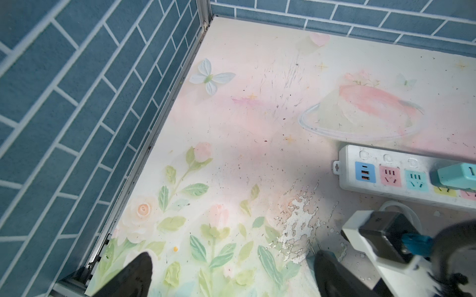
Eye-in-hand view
- How far away is the white power strip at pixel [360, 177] from the hand's fingertips? A rough figure will do.
- 313 mm.
